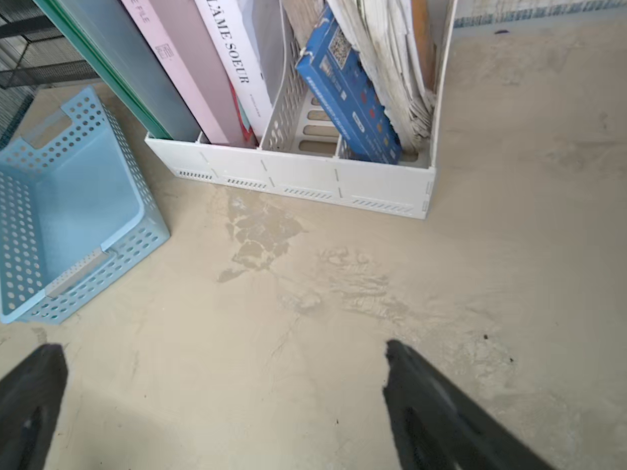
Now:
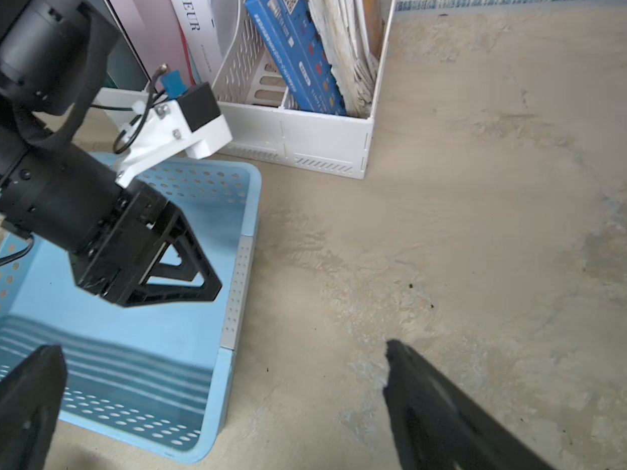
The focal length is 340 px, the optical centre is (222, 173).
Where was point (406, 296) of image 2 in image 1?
[481, 348]
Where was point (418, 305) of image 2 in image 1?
[496, 358]
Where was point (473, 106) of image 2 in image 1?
[544, 135]
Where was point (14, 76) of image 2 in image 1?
moved
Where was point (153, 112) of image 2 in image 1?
moved
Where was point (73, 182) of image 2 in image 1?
moved
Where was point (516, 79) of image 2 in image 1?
[593, 102]
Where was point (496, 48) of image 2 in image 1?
[567, 66]
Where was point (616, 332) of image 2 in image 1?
out of view
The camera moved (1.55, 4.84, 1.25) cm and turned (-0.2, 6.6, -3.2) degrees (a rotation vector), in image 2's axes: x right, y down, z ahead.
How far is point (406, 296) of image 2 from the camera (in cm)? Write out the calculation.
Same point in image 1: (481, 348)
Lens distortion: small, but non-square pixels can throw off triangulation
Estimated depth ≈ 30.4 cm
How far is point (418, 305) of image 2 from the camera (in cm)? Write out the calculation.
Same point in image 1: (496, 358)
Lens distortion: small, but non-square pixels can throw off triangulation
Estimated depth ≈ 29.8 cm
